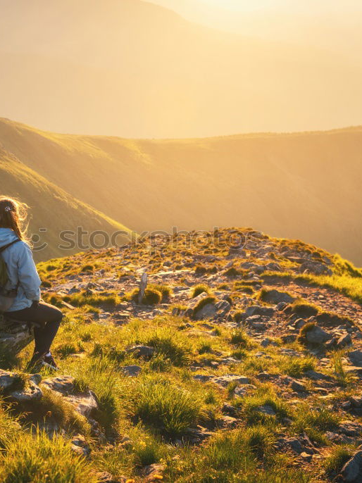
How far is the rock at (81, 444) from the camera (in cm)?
533.2
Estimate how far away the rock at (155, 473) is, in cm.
518.0
